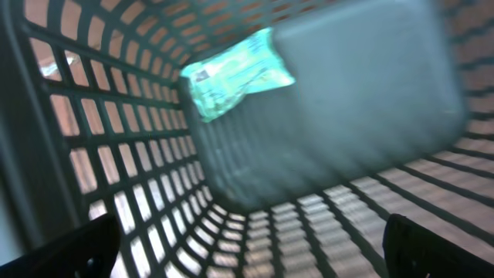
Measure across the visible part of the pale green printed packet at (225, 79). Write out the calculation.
Real span ≈ 12.7 cm
Edges: (191, 95), (278, 56)
Span in pixels = √((278 - 191)² + (95 - 56)²) = 95 px
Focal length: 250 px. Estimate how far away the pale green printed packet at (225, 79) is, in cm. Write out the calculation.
Distance = focal length × real span / span in pixels = 250 × 12.7 / 95 = 33.4 cm
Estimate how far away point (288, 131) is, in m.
0.346
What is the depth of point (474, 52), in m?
0.284
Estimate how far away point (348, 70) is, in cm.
33.8
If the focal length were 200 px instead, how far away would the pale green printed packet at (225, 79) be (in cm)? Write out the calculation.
Distance = focal length × real span / span in pixels = 200 × 12.7 / 95 = 26.7 cm
